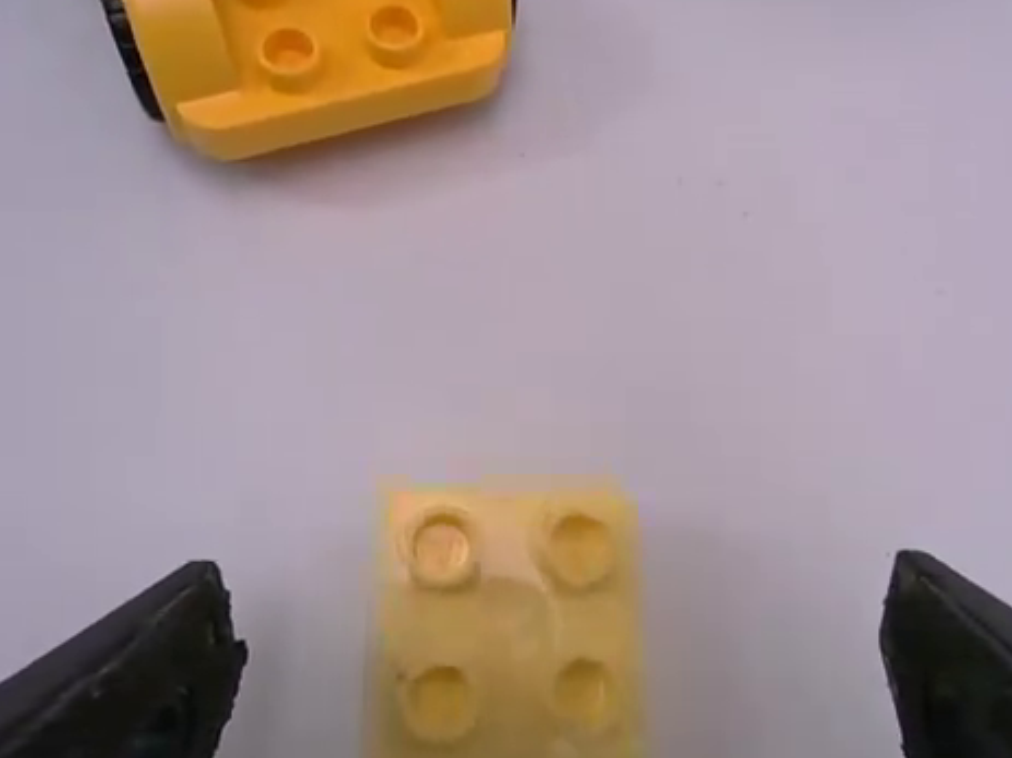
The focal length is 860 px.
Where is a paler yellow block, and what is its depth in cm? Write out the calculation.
Position in the image: (503, 673)
Edges: (370, 647), (639, 647)
Size in pixels = 639 - 370 = 269 px
True size ≈ 3.1 cm
Depth = focal length · true size / size in pixels = 860 · 3.1 / 269 = 9.9 cm
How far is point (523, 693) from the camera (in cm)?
9.7
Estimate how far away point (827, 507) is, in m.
0.133
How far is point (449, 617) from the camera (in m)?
0.099
